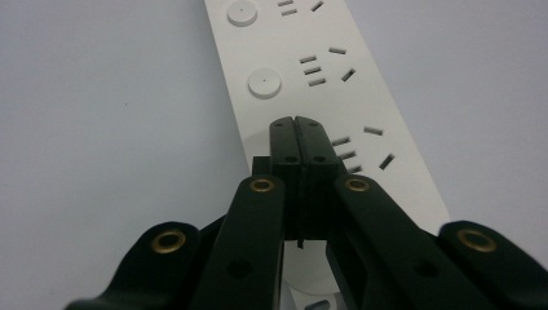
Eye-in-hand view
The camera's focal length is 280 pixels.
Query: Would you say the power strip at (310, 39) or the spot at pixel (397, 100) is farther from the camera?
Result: the spot at pixel (397, 100)
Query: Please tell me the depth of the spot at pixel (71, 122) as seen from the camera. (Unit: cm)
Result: around 16.3 cm
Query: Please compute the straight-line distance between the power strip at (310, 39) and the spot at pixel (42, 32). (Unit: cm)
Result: around 18.4 cm
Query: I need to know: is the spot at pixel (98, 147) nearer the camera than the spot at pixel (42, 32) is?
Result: yes
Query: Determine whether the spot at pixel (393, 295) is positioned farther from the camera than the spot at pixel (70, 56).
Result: no
